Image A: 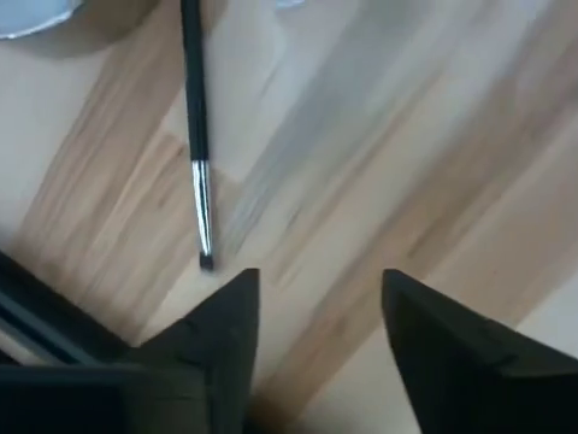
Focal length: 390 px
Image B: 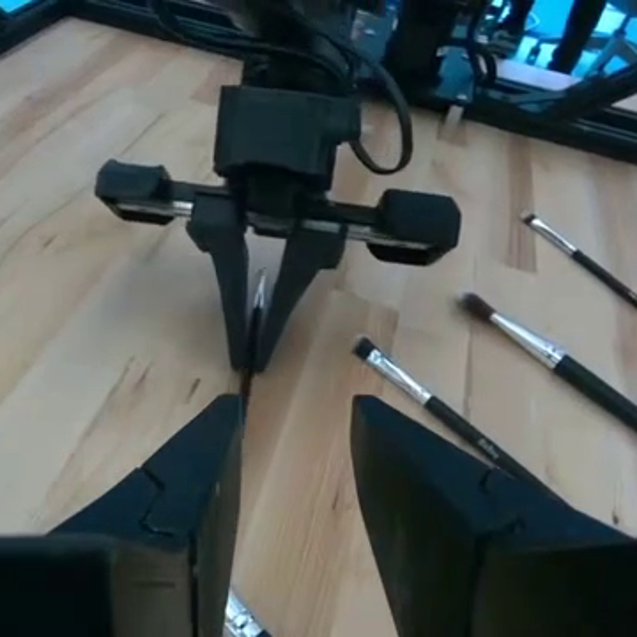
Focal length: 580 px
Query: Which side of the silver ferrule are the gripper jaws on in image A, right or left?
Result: right
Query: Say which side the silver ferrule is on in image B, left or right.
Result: right
